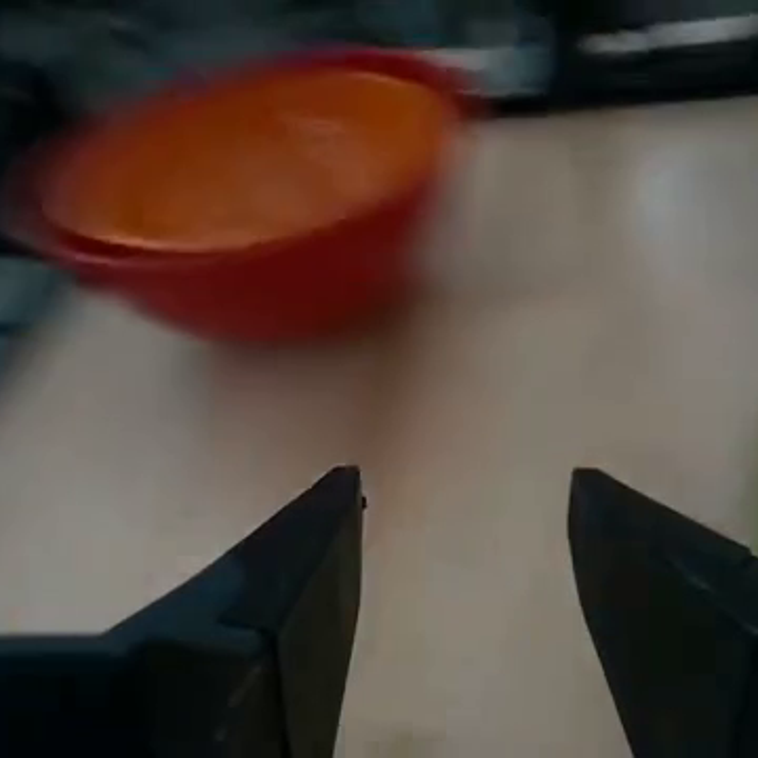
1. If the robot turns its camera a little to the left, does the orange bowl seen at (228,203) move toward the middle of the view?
yes
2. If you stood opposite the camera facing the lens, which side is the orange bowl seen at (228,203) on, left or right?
right
